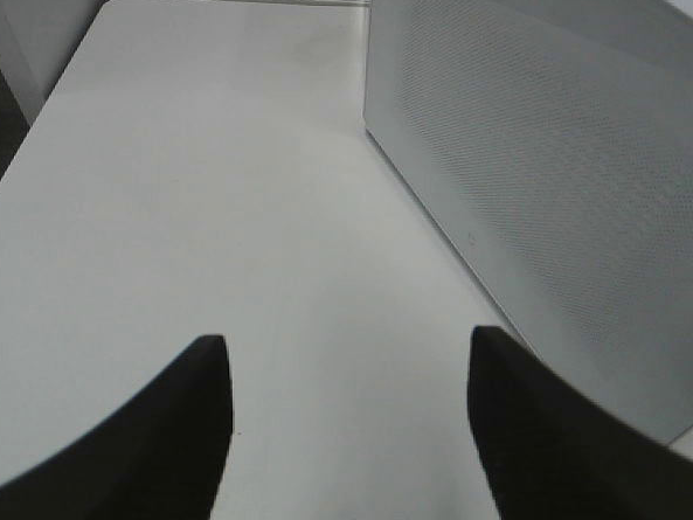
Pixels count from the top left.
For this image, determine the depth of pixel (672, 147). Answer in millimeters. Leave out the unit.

239

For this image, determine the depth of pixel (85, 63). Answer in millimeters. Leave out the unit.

615

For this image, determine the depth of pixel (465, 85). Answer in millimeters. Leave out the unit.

367

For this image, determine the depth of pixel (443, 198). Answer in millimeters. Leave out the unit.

448

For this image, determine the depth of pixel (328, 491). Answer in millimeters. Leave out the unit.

346

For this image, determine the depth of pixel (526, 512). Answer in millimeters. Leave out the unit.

93

